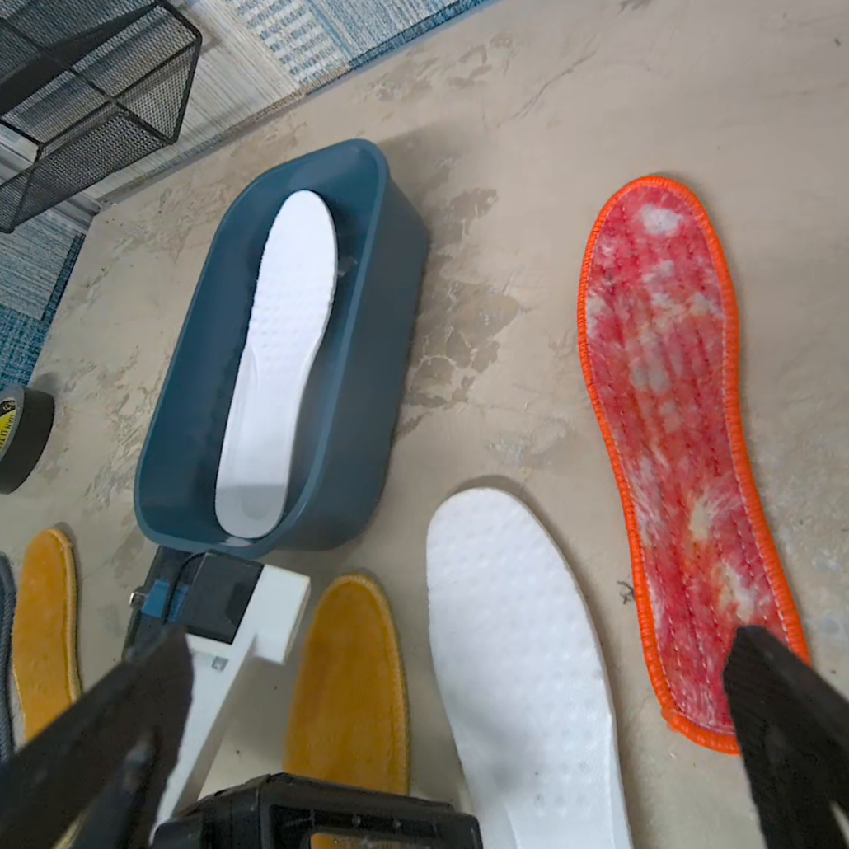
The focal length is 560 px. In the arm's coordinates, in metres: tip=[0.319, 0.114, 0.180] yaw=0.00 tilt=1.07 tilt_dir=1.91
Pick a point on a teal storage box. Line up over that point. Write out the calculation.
Teal storage box: pixel (363, 356)
Where the gripper would land: (680, 679)
Gap right in the image: about -0.135 m
Gap up in the image: about 0.148 m
Image right, in the arm's axes = (cos(yaw), sin(yaw)) = (cos(0.00), sin(0.00)) = (1.000, 0.000)
Image up, in the arm's axes = (-sin(yaw), cos(yaw)) = (0.000, 1.000)
Move = gap right * image right + gap up * image up = -0.135 * (1.000, 0.000) + 0.148 * (0.000, 1.000) = (-0.135, 0.148) m
Goal = tip + move = (0.319, 0.114) + (-0.135, 0.148) = (0.184, 0.262) m
Distance to move = sqrt((-0.135)^2 + 0.148^2) = 0.200 m
Lined up before the move (within 0.02 m)? 0.200 >= 0.02, so no
